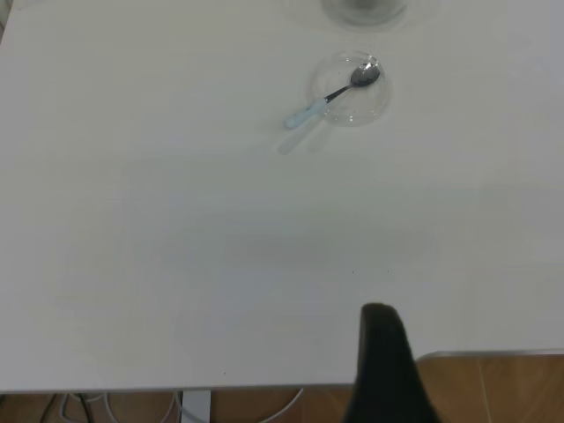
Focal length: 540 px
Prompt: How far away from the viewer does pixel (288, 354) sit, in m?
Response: 0.457 metres

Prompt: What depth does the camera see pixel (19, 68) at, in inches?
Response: 23.2 inches

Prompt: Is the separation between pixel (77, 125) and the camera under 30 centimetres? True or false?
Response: False

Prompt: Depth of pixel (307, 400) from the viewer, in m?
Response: 1.341 metres

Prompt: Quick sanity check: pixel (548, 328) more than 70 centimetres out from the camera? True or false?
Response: False

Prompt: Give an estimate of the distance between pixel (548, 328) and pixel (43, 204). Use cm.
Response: 47.0 centimetres

